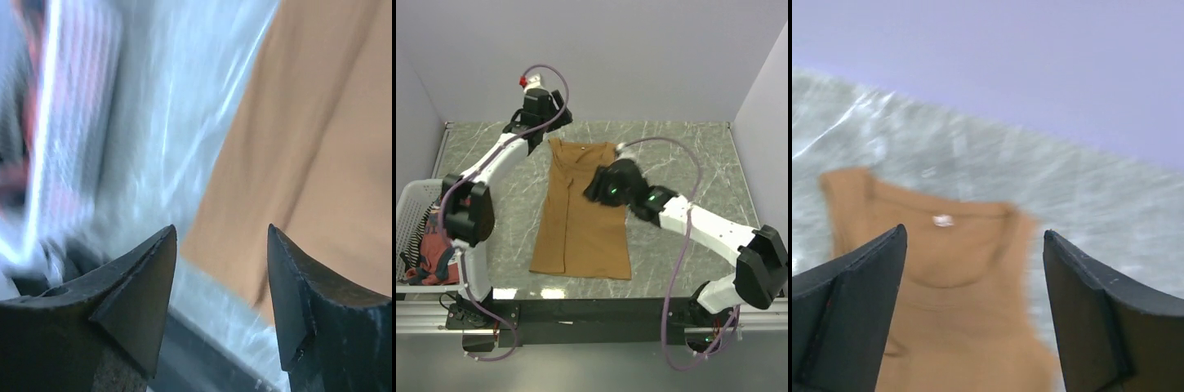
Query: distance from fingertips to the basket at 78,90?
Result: About 11.3 inches from the basket at 78,90.
